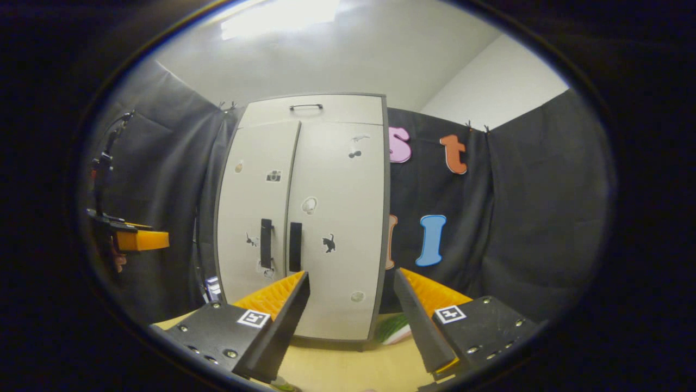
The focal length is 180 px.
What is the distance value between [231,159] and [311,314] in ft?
1.97

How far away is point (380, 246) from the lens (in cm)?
43.3

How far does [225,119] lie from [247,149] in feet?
2.80

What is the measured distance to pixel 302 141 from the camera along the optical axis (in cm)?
47.7

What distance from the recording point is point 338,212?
1.453 feet

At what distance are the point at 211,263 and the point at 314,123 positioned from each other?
0.90 m

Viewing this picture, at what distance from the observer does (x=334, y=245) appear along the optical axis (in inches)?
16.87

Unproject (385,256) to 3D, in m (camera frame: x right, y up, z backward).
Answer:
(0.096, -0.167, -0.430)

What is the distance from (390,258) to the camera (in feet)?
2.62

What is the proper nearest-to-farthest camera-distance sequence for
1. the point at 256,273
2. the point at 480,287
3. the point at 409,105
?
the point at 256,273
the point at 480,287
the point at 409,105

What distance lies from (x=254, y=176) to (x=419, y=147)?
818 millimetres

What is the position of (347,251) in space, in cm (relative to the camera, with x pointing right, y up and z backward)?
(-0.2, -14.8, -42.7)

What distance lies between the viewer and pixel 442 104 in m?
1.58

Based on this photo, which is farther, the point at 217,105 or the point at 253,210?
the point at 217,105

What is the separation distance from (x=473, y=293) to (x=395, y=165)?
104.9 centimetres

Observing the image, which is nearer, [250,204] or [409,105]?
[250,204]

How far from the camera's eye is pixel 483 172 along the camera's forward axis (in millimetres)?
842

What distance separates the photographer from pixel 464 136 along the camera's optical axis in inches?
35.28

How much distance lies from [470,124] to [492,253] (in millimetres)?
1003

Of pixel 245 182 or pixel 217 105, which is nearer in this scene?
pixel 245 182

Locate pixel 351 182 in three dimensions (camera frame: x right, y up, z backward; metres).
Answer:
(0.008, 0.052, -0.457)

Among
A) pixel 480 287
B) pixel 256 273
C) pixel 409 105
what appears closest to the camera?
pixel 256 273

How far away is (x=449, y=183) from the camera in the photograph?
84.1cm
